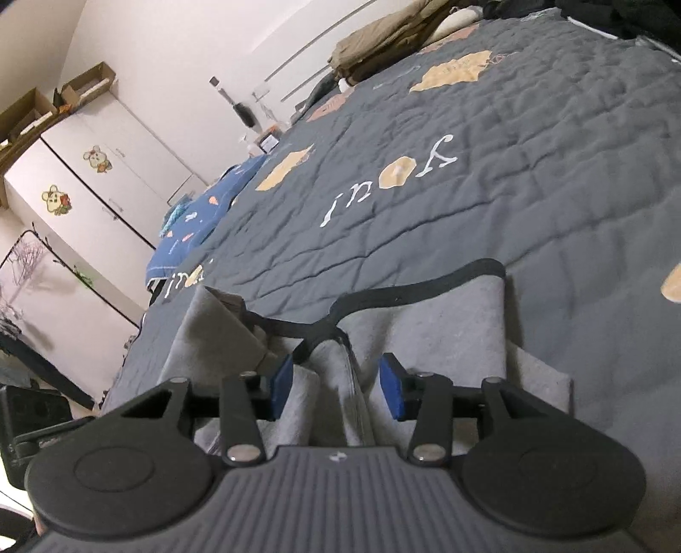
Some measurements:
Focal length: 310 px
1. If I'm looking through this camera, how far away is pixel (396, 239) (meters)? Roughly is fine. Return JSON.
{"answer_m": 0.31}
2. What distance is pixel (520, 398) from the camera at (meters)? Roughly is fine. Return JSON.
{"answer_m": 0.07}
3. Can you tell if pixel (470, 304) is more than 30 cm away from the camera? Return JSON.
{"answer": false}
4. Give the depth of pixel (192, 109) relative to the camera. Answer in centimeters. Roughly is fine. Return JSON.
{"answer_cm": 190}
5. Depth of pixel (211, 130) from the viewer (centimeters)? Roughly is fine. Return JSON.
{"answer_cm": 202}
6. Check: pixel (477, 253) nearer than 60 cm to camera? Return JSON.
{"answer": true}
